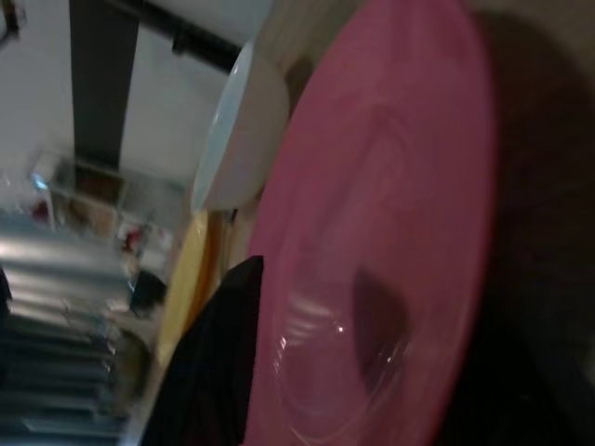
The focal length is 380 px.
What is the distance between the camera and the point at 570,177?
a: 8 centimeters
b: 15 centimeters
a
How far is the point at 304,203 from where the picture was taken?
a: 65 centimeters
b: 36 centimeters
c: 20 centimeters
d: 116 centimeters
c
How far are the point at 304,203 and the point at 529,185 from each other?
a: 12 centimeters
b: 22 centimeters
a
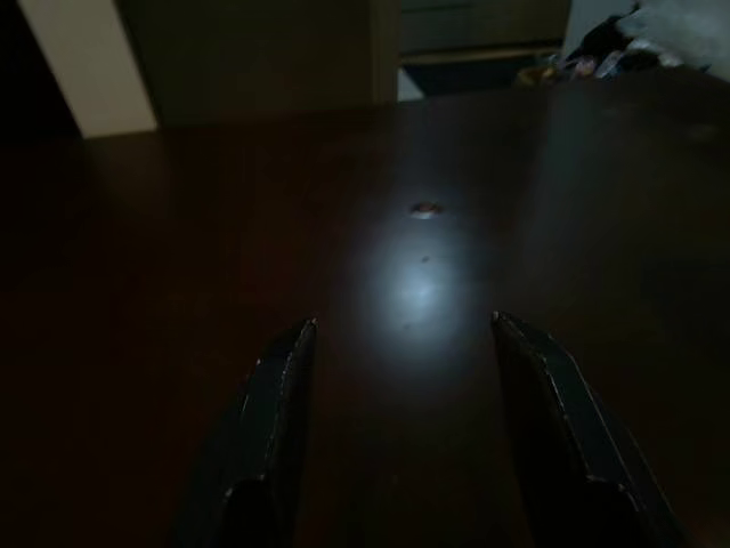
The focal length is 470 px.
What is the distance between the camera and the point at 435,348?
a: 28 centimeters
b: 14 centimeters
a
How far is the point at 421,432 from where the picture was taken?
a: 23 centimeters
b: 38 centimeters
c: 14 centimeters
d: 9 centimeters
a
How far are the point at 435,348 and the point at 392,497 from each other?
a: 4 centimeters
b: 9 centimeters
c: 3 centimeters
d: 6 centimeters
b
